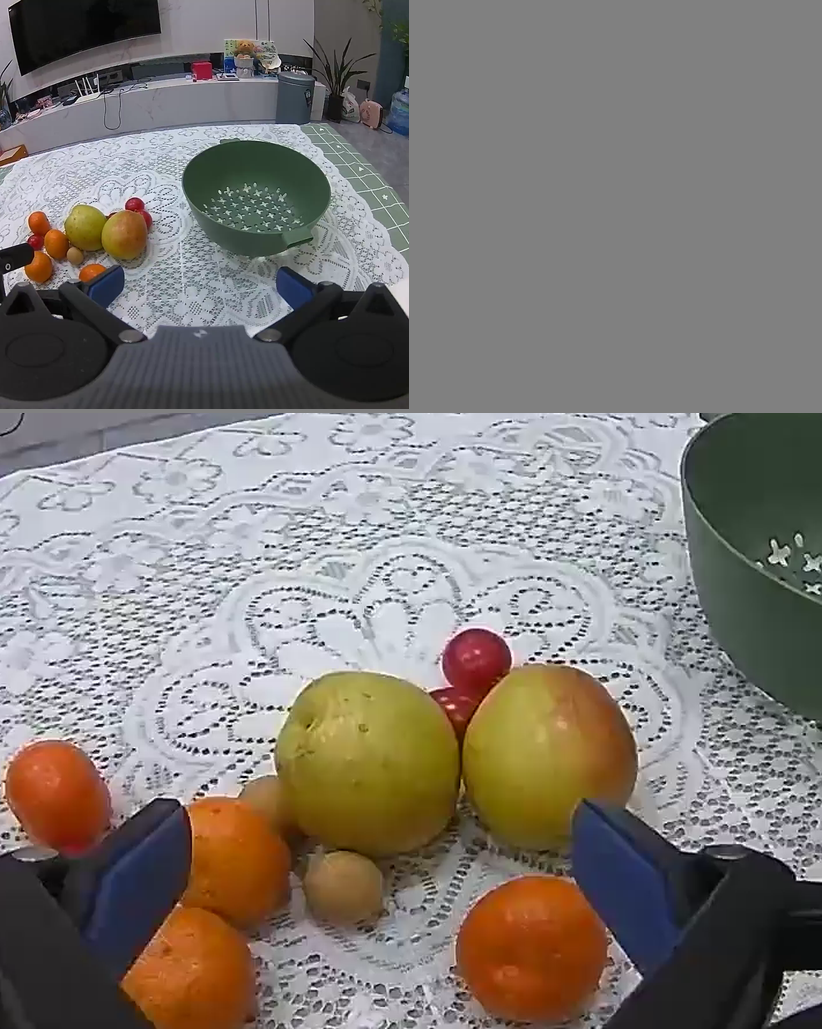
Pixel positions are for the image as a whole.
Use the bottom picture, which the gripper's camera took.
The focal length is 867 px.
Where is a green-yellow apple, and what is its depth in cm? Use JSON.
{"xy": [368, 747], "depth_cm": 28.1}
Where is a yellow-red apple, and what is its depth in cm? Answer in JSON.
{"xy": [551, 756], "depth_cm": 28.3}
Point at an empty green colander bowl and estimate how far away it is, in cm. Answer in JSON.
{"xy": [735, 485], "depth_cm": 41.0}
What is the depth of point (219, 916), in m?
0.281
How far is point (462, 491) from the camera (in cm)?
52.3
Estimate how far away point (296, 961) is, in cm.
28.1
